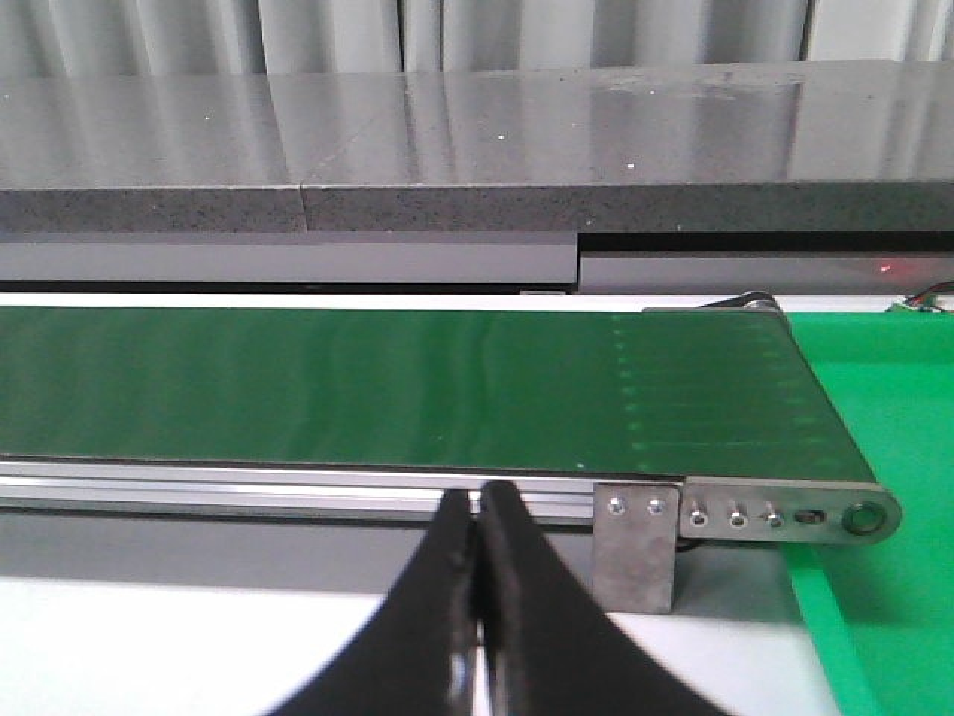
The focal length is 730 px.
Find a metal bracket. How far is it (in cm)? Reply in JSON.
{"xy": [640, 545], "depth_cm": 30.5}
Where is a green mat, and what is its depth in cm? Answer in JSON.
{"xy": [878, 446], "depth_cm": 41.6}
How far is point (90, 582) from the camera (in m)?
0.354
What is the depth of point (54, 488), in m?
0.326
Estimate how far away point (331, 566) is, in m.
0.358
